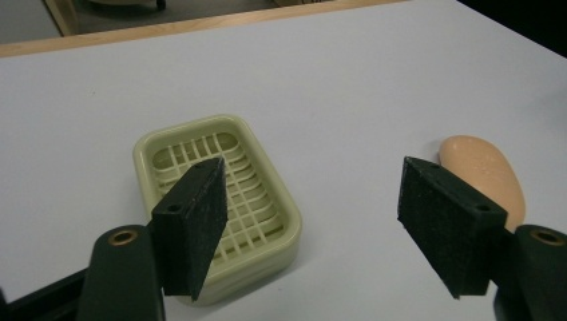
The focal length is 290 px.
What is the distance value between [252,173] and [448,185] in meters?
0.149

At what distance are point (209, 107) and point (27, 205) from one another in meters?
0.157

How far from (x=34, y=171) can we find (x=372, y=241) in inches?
10.15

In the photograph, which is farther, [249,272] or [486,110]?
[486,110]

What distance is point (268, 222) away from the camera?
0.190 metres

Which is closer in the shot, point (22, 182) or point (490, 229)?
point (490, 229)

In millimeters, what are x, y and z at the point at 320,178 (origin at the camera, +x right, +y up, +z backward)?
(30, -15, -239)

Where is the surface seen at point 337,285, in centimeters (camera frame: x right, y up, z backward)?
(3.5, -8.0, -18.5)

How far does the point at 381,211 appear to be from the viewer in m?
0.224

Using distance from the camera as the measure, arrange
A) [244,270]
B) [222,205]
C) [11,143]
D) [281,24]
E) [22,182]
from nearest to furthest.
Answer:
[222,205]
[244,270]
[22,182]
[11,143]
[281,24]

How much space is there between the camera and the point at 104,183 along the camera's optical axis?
21.7 cm

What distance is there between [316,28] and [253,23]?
8.7cm

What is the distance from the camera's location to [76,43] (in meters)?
0.336

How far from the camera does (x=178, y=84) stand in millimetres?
298

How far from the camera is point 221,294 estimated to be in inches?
6.62

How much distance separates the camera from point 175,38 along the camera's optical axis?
0.356 meters

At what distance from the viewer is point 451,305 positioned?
184mm

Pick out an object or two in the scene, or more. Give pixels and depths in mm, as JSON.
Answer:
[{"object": "soap", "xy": [486, 175], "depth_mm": 221}, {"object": "dish", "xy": [258, 201], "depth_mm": 201}]
